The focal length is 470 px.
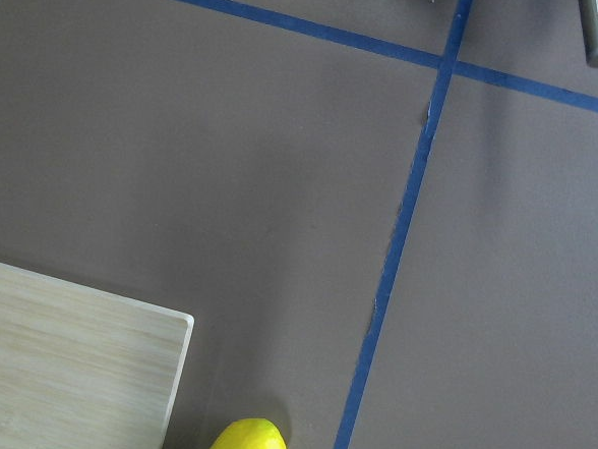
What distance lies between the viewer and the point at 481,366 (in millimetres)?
338

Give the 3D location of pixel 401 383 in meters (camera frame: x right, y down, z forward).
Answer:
(0.074, 0.115, 0.340)

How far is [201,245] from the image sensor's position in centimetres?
34.6

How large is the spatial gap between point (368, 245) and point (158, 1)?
0.237m

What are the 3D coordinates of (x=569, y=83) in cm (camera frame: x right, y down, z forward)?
(19.5, -10.2, 33.6)

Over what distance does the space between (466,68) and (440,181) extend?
8.4cm

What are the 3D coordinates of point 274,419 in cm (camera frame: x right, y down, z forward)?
(-1.8, 14.2, 34.3)

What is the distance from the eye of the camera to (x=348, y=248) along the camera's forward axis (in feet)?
1.121

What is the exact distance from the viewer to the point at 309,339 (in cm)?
34.3

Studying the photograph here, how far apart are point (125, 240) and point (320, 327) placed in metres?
0.157

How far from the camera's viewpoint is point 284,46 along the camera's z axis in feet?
1.127

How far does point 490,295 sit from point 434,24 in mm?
201

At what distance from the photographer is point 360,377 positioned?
34.1 cm

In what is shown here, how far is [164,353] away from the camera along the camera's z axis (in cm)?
33.6

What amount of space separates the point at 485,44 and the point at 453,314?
0.646ft

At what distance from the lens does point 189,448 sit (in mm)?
345

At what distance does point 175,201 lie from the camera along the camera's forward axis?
1.138 feet

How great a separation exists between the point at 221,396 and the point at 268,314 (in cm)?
6.9
